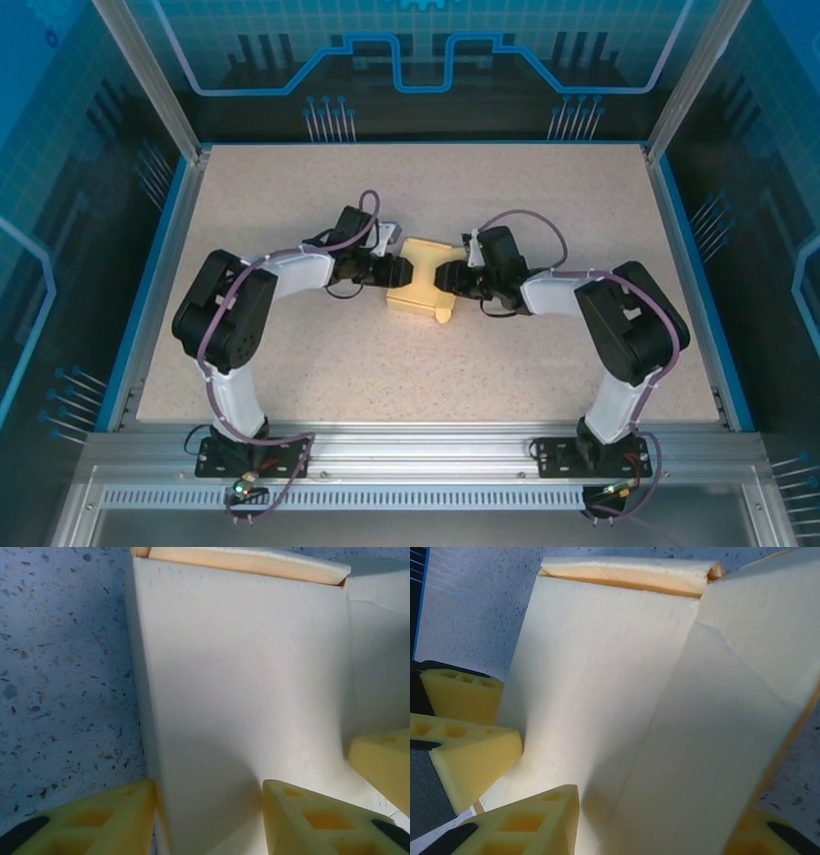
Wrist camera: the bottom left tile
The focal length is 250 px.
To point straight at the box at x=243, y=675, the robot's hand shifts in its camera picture up.
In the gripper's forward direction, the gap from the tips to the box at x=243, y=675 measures 21 mm.
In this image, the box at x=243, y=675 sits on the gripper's right.
